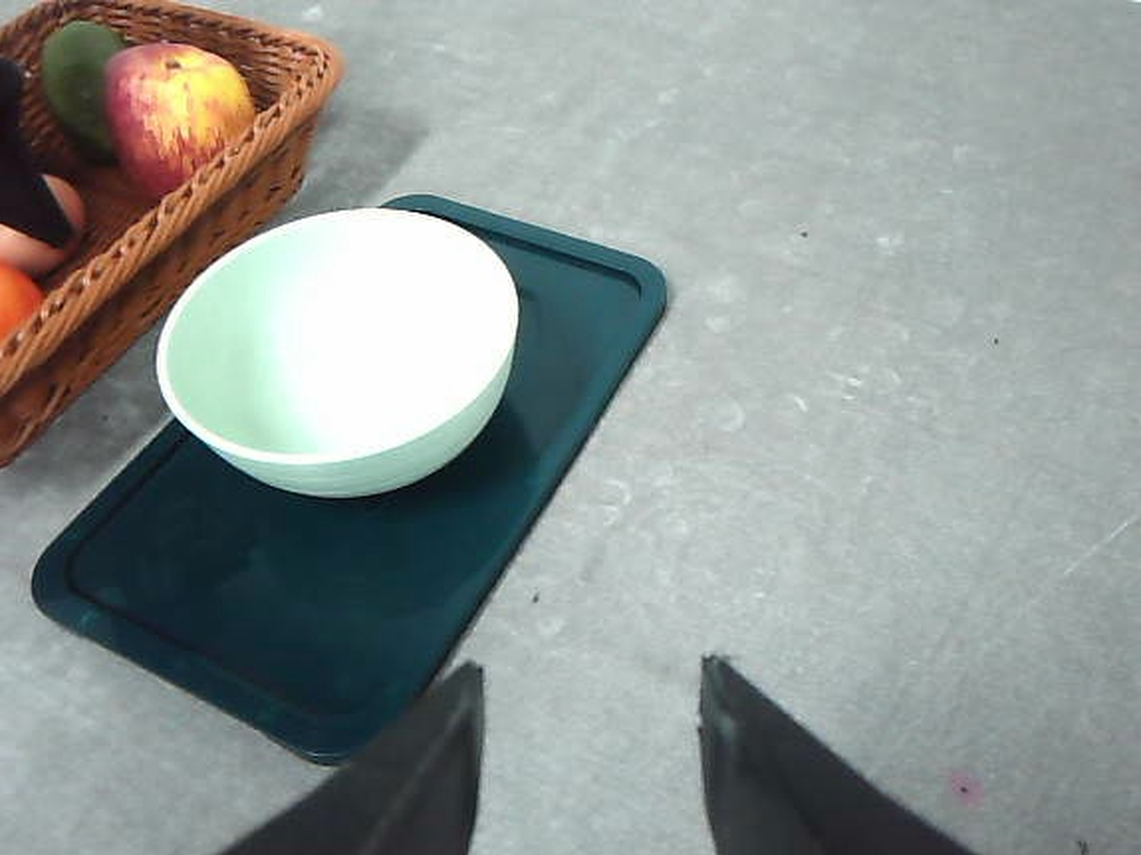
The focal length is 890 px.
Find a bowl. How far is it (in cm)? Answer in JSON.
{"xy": [336, 356], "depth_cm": 38.6}
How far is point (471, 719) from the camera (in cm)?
10.9
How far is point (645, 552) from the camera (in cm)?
34.9
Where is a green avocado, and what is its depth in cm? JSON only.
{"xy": [80, 48], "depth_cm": 45.5}
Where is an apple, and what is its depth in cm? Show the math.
Location: (177, 100)
Edge pixels: (114, 147), (221, 57)
Span in pixels = sqrt((221 - 114)^2 + (147 - 57)^2) = 140 px
Actual span ≈ 6.6 cm
Depth = focal length * actual span / span in pixels = 890 * 6.6 / 140 = 42.0 cm
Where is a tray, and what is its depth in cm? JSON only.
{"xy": [304, 613], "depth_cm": 33.5}
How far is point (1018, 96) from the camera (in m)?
0.515
